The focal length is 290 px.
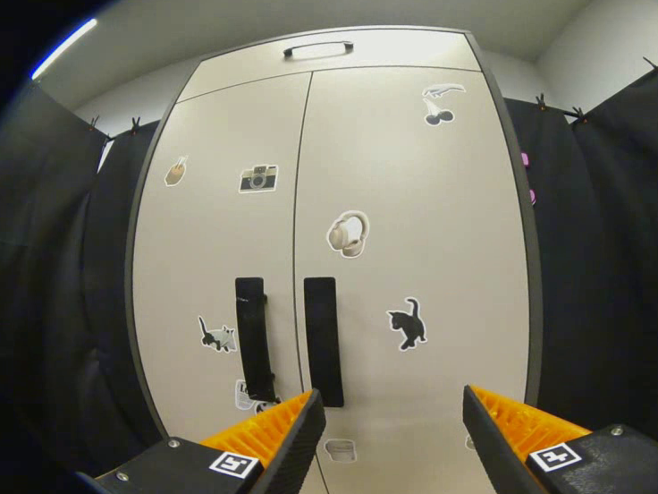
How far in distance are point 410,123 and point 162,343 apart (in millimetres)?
464

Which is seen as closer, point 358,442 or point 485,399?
point 485,399

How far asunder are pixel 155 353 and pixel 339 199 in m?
0.346

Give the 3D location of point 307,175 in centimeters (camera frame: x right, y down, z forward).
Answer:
(-2.7, -9.6, 33.4)

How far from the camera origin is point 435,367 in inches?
10.30

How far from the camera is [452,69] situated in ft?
1.120

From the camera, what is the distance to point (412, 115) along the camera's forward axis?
1.078 ft

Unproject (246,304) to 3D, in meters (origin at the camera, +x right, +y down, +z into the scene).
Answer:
(-0.086, 0.064, 0.278)

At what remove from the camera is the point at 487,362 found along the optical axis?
24.9 cm

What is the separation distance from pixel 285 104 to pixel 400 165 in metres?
0.204

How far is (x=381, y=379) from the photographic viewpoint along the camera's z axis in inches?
10.68

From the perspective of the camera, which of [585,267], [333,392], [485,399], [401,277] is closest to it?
[485,399]

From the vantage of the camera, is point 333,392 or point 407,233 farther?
point 407,233

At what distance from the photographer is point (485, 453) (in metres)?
0.078

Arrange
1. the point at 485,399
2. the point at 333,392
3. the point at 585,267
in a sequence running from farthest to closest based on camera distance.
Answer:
the point at 585,267, the point at 333,392, the point at 485,399

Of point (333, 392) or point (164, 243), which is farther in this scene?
point (164, 243)

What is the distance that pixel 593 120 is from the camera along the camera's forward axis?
2.256 ft

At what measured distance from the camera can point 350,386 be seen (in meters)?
0.276

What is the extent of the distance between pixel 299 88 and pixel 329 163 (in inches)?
6.80

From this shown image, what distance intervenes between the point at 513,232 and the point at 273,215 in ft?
0.909

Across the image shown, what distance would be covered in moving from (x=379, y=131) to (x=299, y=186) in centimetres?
12.7

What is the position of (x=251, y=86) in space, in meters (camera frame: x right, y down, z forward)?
(-0.144, -0.298, 0.396)

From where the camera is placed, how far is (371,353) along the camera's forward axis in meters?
0.279
